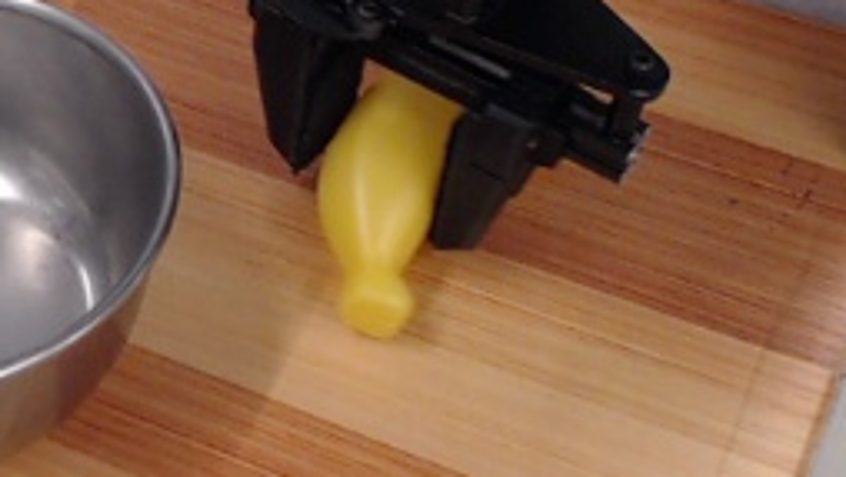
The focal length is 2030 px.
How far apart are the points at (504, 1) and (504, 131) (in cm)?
2.6
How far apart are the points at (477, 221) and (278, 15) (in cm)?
6.2
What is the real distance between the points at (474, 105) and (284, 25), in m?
0.045
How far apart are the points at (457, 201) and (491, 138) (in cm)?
2.5
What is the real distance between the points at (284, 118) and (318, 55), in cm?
2.2
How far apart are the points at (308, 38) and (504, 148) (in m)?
0.048
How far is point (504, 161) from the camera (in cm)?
41.9
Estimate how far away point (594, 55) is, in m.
0.404
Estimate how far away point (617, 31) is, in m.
0.408
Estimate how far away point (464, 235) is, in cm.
44.4
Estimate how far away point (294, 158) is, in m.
0.464
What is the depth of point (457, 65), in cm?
42.5
